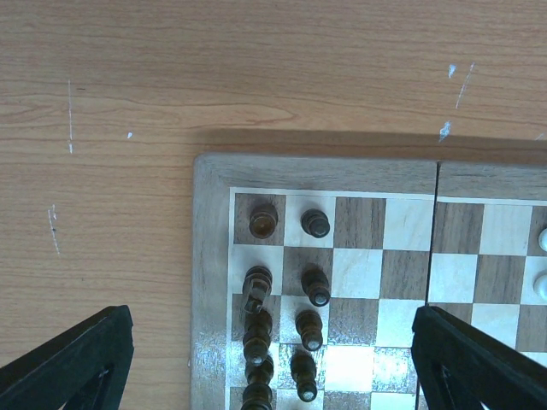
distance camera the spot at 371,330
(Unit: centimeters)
20.4

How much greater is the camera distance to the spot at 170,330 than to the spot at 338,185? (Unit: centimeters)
3.6

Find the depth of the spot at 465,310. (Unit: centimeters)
20.3

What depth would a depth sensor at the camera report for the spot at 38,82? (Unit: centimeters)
21.4

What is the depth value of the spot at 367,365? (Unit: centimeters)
20.7

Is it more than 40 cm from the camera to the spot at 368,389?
no

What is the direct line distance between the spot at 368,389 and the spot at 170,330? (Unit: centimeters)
13.7

